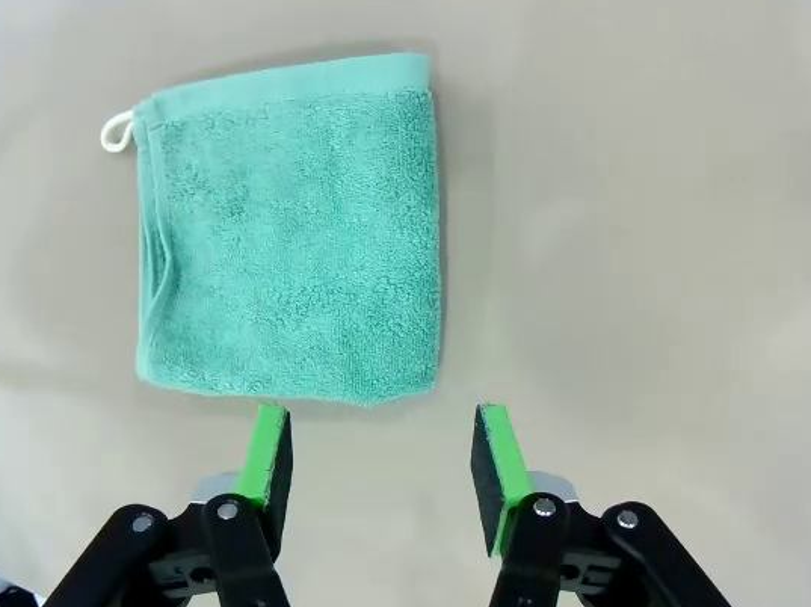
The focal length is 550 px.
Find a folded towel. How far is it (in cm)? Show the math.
Location: (287, 269)
Endpoints: (262, 69), (302, 398)
Apparent span = sqrt((302 - 262)^2 + (398 - 69)^2) = 331 px
Actual span: about 18.4 cm
Distance = focal length * actual span / apparent span = 550 * 18.4 / 331 = 30.6 cm
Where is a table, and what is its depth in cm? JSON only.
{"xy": [639, 184], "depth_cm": 26.0}
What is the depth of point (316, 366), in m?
0.301
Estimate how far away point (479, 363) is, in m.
0.297
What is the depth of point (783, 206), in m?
0.243
